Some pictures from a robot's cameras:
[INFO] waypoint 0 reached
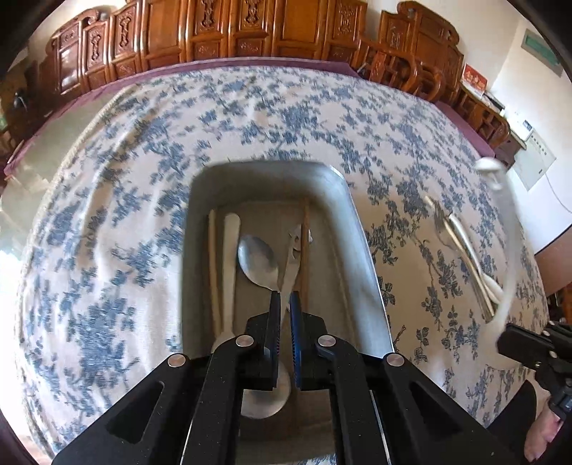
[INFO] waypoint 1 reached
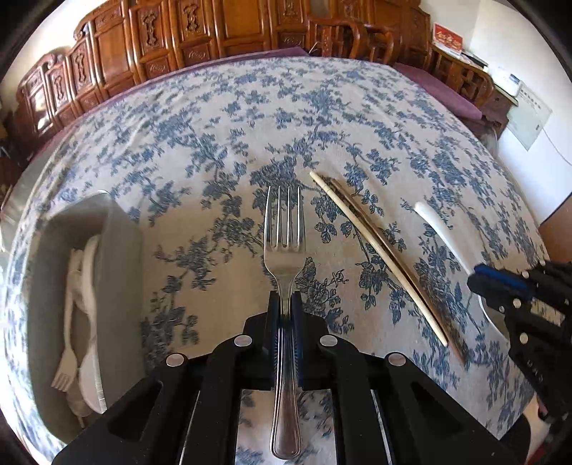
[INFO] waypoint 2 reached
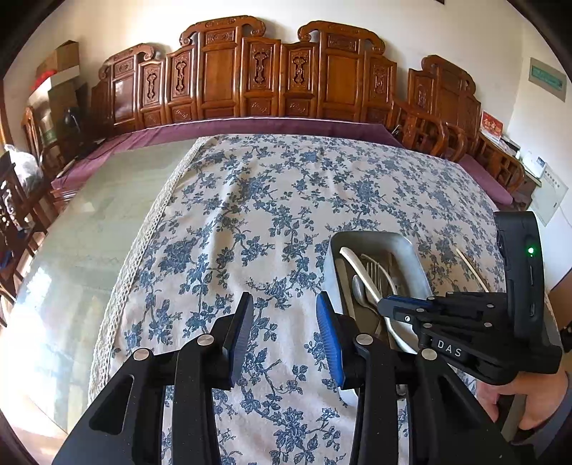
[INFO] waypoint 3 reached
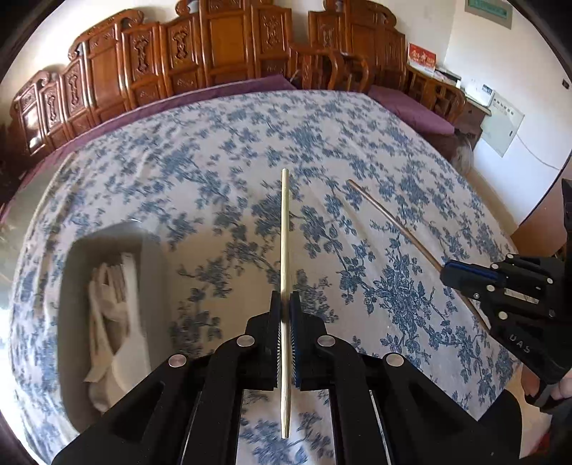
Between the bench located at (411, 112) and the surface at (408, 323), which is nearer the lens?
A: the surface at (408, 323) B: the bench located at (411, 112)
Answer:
A
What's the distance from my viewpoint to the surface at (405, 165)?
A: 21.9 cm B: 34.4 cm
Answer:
B
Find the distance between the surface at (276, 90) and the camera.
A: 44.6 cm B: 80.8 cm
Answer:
B
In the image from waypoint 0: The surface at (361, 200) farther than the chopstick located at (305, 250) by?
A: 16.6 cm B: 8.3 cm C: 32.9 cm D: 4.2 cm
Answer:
D
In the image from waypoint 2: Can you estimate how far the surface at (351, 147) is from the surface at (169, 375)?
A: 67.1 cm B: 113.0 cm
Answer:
A
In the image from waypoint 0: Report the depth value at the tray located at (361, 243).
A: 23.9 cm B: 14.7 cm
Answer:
B
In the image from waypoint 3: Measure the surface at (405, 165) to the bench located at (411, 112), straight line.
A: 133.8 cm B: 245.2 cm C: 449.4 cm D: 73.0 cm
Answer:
D
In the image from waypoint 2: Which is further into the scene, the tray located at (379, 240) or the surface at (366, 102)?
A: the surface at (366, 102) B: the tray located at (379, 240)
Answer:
A
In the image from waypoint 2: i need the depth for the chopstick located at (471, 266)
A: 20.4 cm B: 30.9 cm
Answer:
B
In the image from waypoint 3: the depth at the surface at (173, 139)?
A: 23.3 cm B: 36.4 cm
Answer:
B
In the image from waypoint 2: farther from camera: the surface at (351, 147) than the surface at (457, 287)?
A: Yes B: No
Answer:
A
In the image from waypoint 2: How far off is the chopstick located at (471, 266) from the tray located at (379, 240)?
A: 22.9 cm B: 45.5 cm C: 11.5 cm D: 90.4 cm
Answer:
A
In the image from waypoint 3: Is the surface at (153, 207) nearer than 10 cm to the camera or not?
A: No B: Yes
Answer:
A
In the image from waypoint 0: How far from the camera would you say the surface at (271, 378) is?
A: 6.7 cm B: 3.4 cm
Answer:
A
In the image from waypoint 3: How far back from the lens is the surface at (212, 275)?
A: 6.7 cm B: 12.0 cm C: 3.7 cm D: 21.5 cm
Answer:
D
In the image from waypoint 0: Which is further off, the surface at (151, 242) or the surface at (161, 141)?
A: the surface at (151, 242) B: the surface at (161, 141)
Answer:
B
